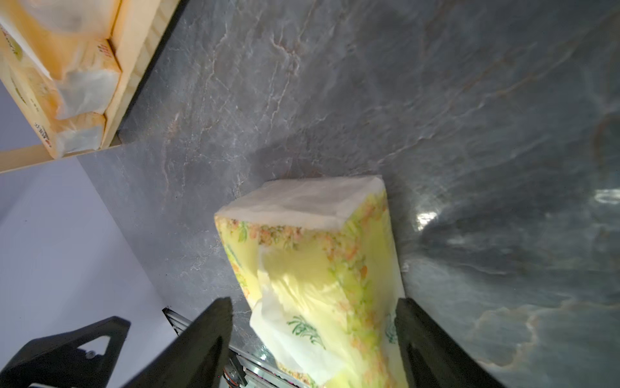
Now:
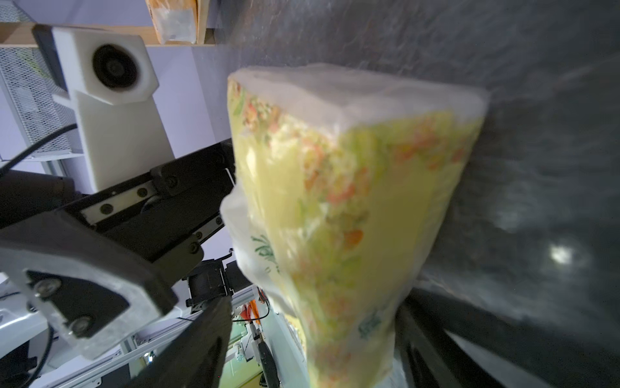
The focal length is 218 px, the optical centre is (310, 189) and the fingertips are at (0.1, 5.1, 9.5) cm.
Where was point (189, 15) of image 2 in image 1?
[97, 129]
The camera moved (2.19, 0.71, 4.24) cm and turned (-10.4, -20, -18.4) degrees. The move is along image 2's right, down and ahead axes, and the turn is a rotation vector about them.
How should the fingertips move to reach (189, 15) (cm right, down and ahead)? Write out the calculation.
In image 1: (97, 129)
Lens distortion: small, but non-square pixels can throw off triangulation
Depth ≈ 21.2 cm
Right of the camera ≈ -11.8 cm
Down from the camera ≈ -15.8 cm
Offset = (right, down, depth) - fingertips = (-11.8, -15.8, 21.2) - (0.1, 5.1, 9.5) = (-11.9, -20.9, 11.7) cm
Would closing now pinch that exact spot? no
